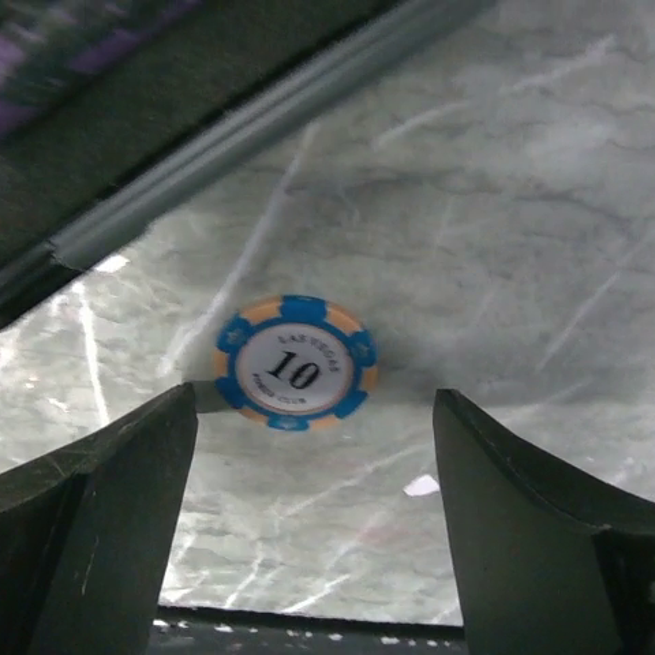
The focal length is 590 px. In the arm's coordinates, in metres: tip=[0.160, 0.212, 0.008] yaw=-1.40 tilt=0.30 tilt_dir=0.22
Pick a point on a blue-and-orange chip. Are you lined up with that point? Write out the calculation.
Blue-and-orange chip: at (296, 362)
Going straight down, the gripper lands at: (311, 391)
Gap right in the image ≈ -0.003 m
Gap up in the image ≈ 0.010 m
Image right, in the arm's axes = (cos(yaw), sin(yaw)) = (cos(-1.40), sin(-1.40)) = (0.170, -0.985)
Image up, in the arm's axes = (-sin(yaw), cos(yaw)) = (0.985, 0.170)
Move = gap right · image right + gap up · image up = -0.003 · (0.170, -0.985) + 0.010 · (0.985, 0.170) = (0.009, 0.005) m
New position = tip + move = (0.160, 0.212) + (0.009, 0.005) = (0.169, 0.217) m
Distance to move = √(0.009² + 0.005²) = 0.010 m
Lined up (within 0.02 m)? 0.010 < 0.02, so yes
